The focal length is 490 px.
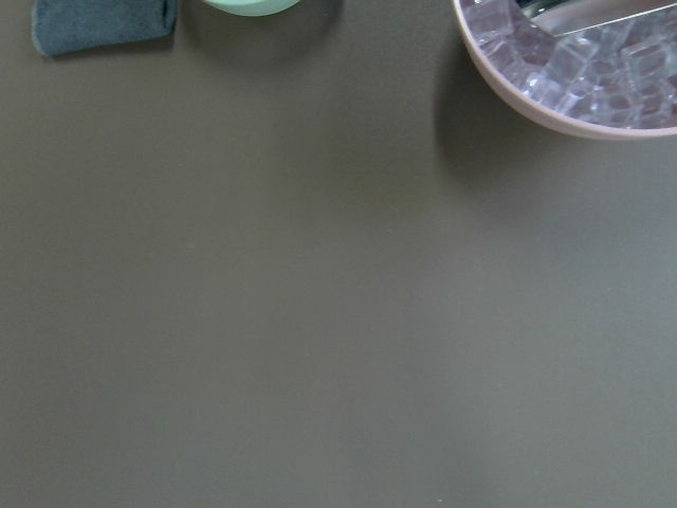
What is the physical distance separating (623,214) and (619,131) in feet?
0.331

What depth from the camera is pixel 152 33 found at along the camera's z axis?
1.309ft

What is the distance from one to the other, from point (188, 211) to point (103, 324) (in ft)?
0.386

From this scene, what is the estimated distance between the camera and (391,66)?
0.367m

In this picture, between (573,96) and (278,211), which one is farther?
(278,211)

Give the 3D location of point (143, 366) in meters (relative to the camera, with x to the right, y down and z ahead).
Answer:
(-0.158, 0.092, 0.393)

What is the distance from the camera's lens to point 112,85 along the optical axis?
0.406 m

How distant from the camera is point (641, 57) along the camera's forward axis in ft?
0.948

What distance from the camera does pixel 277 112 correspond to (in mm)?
381

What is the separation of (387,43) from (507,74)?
4.21 inches

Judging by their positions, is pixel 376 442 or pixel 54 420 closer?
pixel 376 442

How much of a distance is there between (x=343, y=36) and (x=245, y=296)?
0.702 feet

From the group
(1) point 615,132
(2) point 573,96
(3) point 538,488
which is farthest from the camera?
(3) point 538,488

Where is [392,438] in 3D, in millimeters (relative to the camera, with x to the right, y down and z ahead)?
(39, 136, 358)

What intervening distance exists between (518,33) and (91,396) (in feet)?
1.357

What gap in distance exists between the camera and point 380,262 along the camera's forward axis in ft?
1.193

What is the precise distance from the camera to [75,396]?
1.319 feet

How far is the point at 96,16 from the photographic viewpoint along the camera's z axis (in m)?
0.406

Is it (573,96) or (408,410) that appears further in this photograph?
(408,410)

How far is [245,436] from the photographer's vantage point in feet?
1.235

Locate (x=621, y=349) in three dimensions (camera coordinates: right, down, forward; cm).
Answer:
(19.3, 6.7, 33.4)

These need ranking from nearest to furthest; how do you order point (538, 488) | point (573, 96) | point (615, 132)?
1. point (615, 132)
2. point (573, 96)
3. point (538, 488)

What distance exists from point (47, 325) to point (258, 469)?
0.214 m
